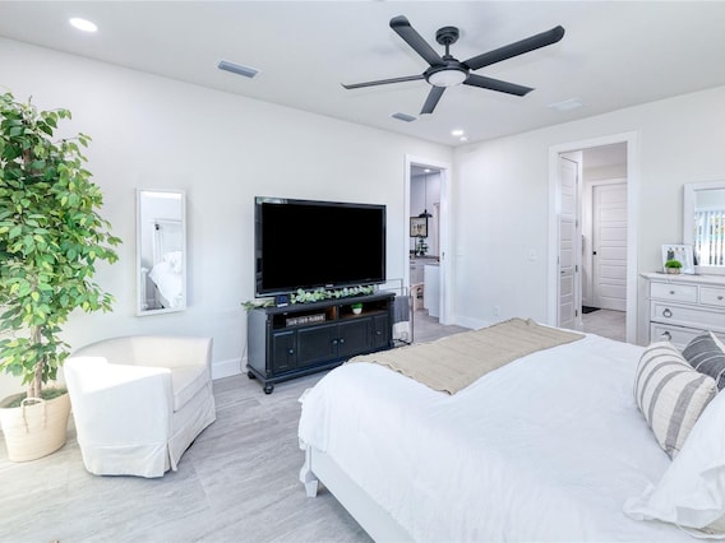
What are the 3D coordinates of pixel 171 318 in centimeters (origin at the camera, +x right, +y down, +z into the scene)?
(-166, 41, 342)

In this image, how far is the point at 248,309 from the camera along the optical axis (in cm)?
354

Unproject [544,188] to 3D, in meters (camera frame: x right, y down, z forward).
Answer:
(2.26, -1.03, 4.66)

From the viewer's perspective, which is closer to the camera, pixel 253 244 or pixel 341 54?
pixel 341 54

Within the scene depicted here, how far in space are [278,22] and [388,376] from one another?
229 centimetres

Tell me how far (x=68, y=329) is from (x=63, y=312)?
656mm

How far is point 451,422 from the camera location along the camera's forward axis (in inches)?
52.5

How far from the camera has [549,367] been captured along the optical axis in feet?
6.18

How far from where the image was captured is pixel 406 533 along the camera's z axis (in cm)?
141

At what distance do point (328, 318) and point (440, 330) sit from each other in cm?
228

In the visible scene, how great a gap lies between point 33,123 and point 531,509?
3167 mm

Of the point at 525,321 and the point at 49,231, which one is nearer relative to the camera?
the point at 49,231

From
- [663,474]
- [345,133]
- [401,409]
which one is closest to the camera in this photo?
[663,474]

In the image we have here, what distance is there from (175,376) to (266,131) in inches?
98.3

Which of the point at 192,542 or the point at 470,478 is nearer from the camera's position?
the point at 470,478

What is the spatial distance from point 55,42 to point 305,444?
321 centimetres

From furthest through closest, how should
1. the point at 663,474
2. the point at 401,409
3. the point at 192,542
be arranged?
the point at 192,542
the point at 401,409
the point at 663,474

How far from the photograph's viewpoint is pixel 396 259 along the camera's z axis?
16.4 feet

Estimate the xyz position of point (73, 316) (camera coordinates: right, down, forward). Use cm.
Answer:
(-217, 34, 298)

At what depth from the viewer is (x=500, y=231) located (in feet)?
16.9

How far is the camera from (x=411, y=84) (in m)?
3.34

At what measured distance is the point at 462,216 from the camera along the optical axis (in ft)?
18.5

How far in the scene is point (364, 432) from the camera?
1559 mm
